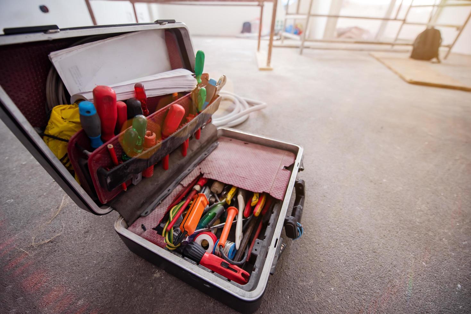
### Tell me if the red handled screwdriver at column 171, row 126 is beyond 100cm from the camera.
no

### i need the depth for the yellow bag at column 62, row 130
[centimetres]
46.0

### How far are the yellow bag at column 62, row 130 and the red handled screwdriver at column 171, row 126 from each other? [centimetres]
20.9

